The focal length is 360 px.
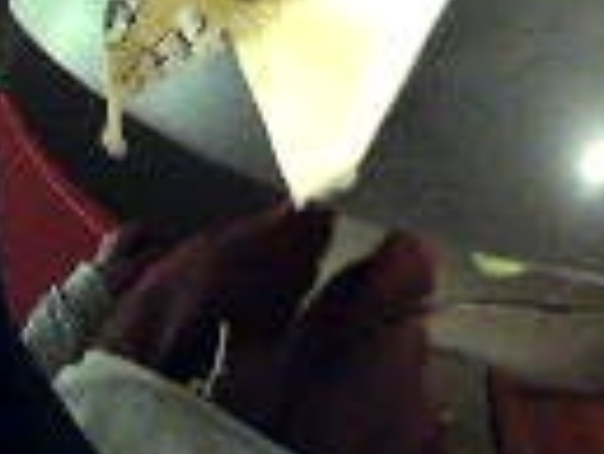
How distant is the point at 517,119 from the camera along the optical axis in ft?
0.772

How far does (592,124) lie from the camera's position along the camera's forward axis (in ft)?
0.680

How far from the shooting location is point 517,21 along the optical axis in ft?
0.673

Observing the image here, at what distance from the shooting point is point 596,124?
20.5 cm

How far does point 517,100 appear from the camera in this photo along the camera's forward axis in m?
0.230

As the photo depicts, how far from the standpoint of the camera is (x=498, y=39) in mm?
218
